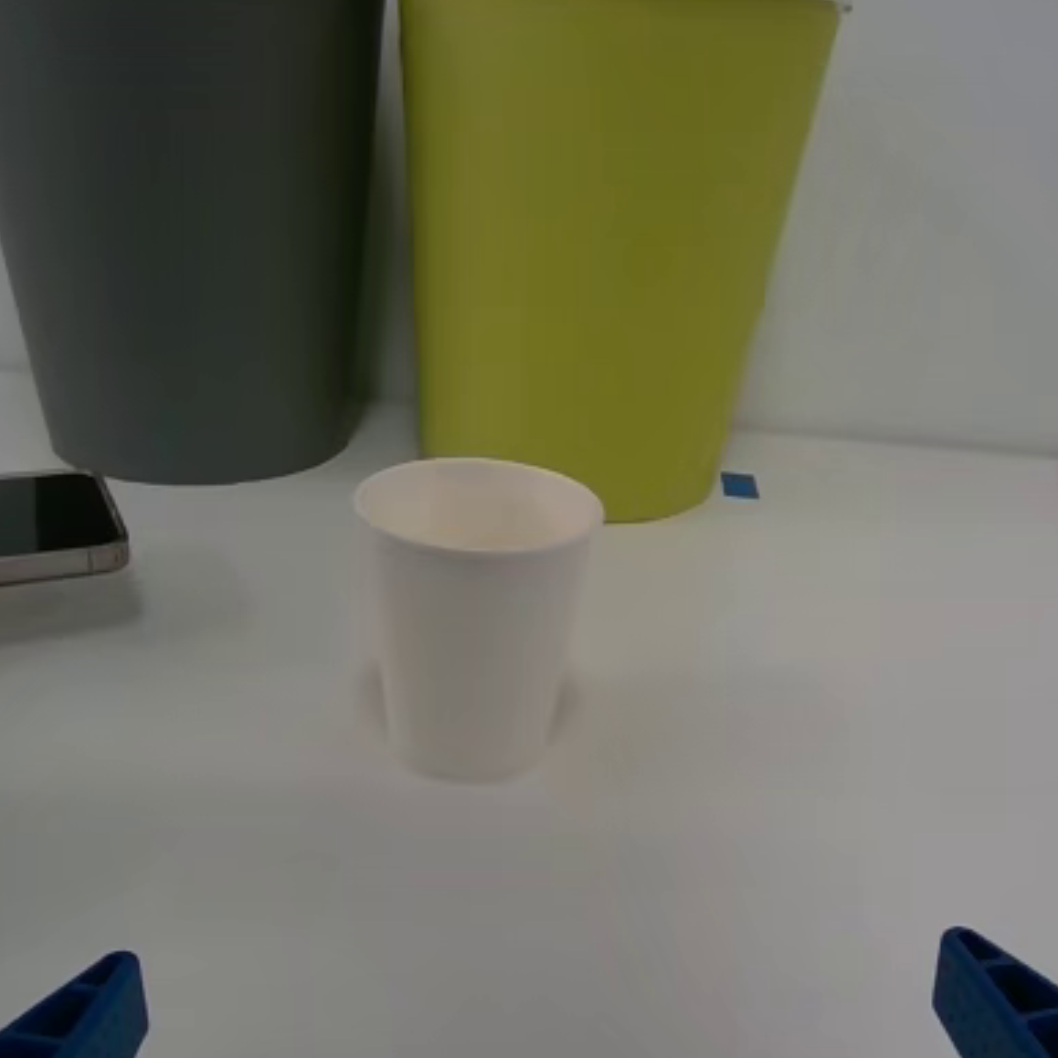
the paper cup maximum length ... 101 millimetres
the paper cup est. width ... 57 millimetres
the white table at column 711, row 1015 to the paper cup at column 472, row 612 straight line ... 119 millimetres
